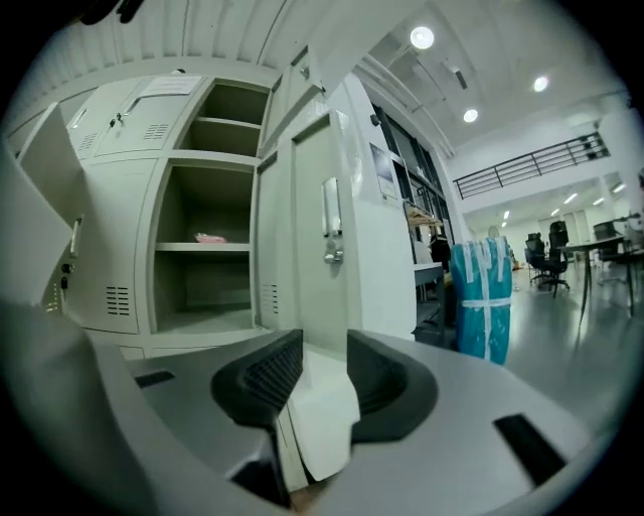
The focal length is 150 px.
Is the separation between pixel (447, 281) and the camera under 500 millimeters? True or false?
False.
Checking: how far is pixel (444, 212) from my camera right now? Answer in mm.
About 3632 millimeters.
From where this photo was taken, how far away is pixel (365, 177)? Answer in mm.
About 1300 millimeters.
